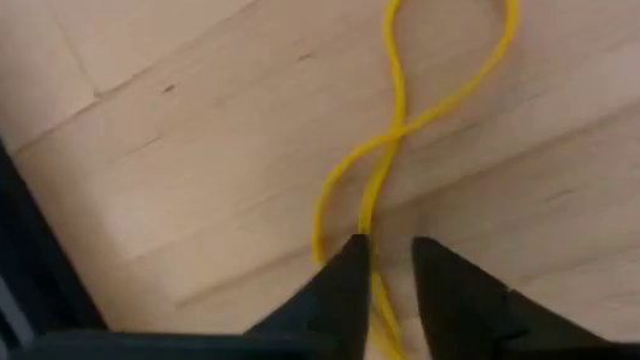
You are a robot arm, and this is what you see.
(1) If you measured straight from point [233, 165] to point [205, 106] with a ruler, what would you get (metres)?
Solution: About 0.015 metres
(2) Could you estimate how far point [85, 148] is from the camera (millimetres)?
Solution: About 107 millimetres
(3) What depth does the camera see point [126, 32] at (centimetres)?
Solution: About 9.7 centimetres
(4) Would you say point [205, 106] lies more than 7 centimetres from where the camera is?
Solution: Yes
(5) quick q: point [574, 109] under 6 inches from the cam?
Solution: Yes
